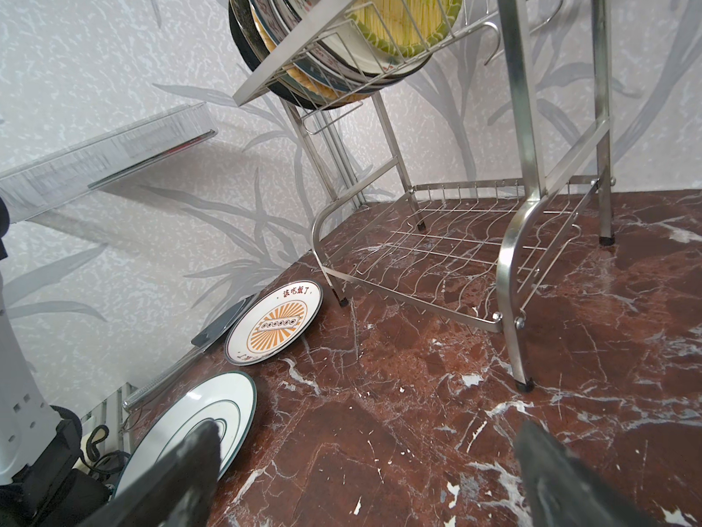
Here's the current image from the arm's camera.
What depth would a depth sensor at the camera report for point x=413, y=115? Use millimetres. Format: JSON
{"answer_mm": 661}
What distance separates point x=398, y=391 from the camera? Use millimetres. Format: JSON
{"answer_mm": 342}
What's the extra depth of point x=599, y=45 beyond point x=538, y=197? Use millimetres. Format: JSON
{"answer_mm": 36}
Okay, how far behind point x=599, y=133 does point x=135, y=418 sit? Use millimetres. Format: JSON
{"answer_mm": 249}
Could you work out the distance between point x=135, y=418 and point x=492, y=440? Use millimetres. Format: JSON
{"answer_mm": 584}
